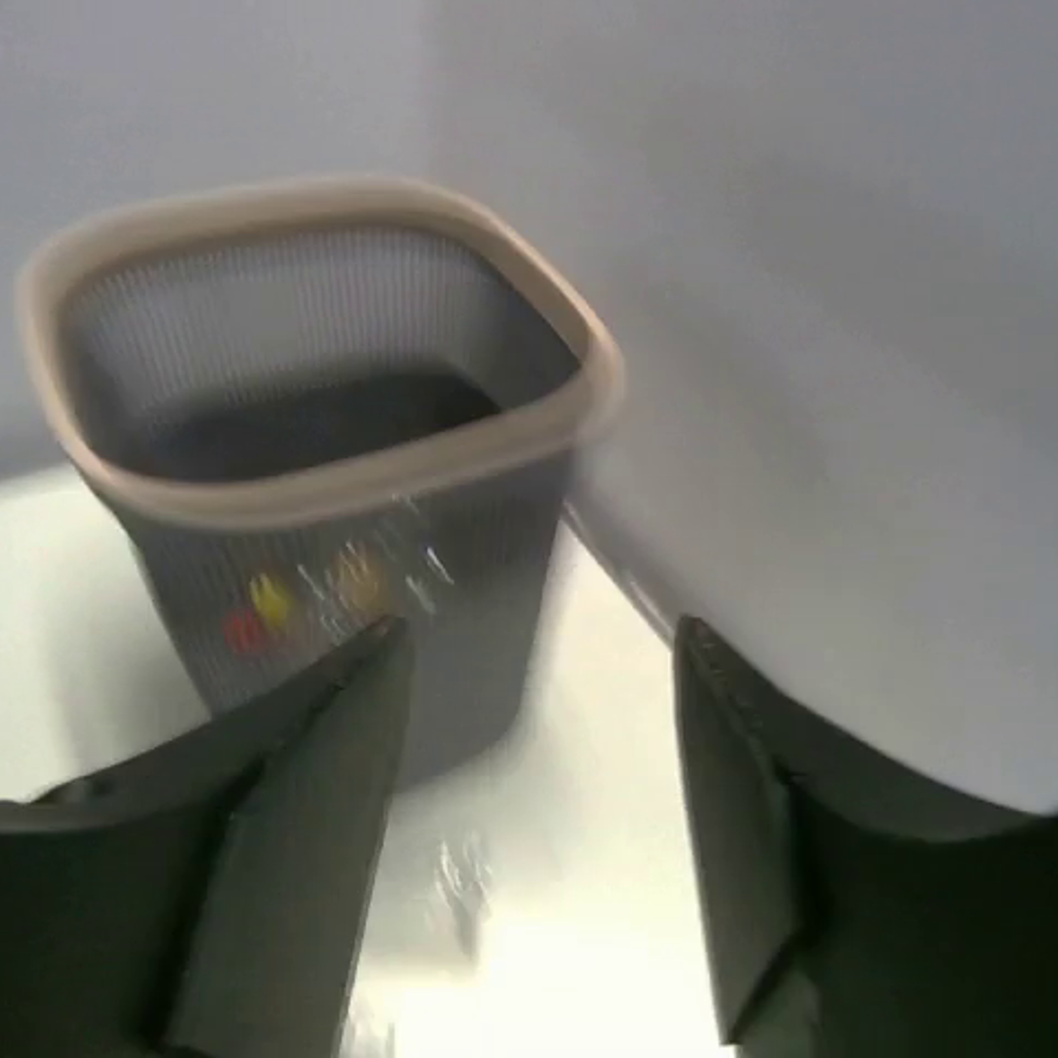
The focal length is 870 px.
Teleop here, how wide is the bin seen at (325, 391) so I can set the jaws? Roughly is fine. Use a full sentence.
The span of the bin seen at (325, 391) from edge to edge is 10 inches.
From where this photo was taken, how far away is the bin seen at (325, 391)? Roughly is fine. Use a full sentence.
In camera coordinates, the bin seen at (325, 391) has a depth of 23 inches.
